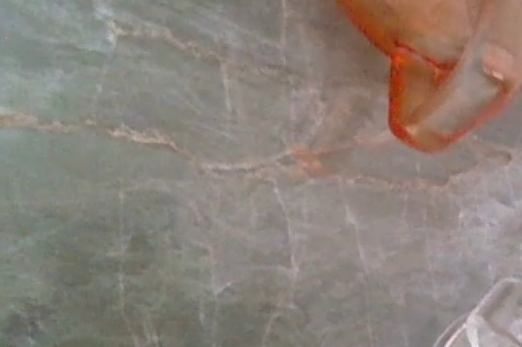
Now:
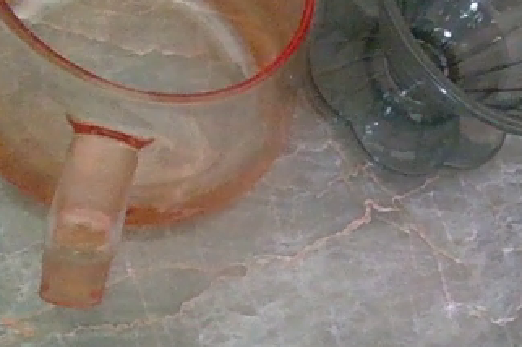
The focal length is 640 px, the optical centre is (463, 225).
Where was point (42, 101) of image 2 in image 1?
out of view
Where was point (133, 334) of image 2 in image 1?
[404, 196]
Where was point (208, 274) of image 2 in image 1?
[477, 153]
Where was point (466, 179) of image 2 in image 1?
out of view
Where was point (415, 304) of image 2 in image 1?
out of view
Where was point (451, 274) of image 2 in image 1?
out of view
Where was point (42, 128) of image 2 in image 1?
out of view
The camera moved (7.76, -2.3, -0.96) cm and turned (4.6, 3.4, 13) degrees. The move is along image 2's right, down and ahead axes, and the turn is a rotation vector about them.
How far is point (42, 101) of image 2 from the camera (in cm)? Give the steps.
Match in image 1: out of view, so can't triangulate
Depth by eye: about 15.0 cm
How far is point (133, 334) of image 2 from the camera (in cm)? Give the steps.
Match in image 1: (404, 196)
Lens distortion: small
Corrected for the turn = (404, 196) rotated by (-4.6, -3.4, -13) degrees = (366, 265)
Shift in x = 366 - 133 = 233 px
Pixels from centre = 366 - 463 = -97 px
Depth = (focal length * move right - pixels from centre * move ahead) / shift = (640 * 7.76 - (-97) * (-0.96)) / 233 = (4966.4 - 93.12) / 233 = 4873.28 / 233 = 20.9 cm
